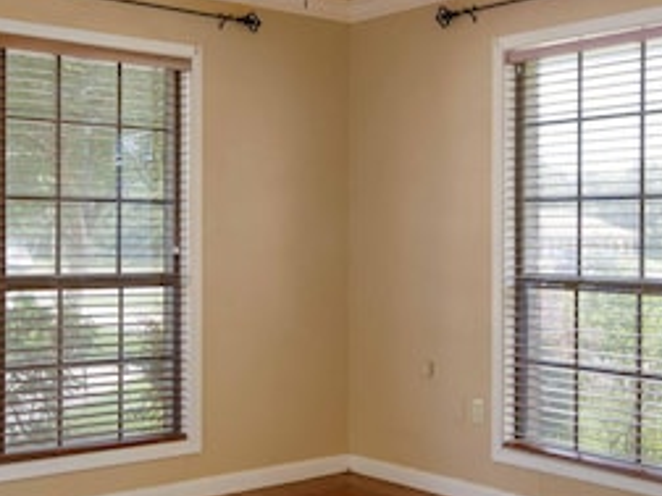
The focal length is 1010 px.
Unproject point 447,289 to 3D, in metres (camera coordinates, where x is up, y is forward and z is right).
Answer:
(-0.22, 5.24, 0.60)

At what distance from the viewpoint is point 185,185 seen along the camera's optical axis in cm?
508

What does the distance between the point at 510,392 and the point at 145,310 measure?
1.83m

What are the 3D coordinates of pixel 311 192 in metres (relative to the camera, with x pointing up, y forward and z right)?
(0.31, 5.63, -0.11)

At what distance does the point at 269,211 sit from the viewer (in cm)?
543

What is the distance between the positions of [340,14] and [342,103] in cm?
50

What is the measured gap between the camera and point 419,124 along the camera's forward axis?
539cm

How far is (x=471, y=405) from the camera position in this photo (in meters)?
5.11

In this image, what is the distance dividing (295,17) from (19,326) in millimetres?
2282

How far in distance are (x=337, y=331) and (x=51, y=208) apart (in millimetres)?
1877

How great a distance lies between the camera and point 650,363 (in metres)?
4.42

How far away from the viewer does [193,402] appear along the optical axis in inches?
201

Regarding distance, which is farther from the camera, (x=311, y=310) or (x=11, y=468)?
(x=311, y=310)

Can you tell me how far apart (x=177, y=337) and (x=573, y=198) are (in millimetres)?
2041

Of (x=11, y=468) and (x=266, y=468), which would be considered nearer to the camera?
(x=11, y=468)

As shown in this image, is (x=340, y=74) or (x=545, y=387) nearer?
(x=545, y=387)

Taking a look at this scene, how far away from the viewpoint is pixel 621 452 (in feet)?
14.8

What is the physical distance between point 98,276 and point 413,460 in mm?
1956

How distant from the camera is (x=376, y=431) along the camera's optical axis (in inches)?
223

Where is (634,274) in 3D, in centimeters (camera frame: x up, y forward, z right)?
(-12, 448, 132)

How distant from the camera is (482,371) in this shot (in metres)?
5.06
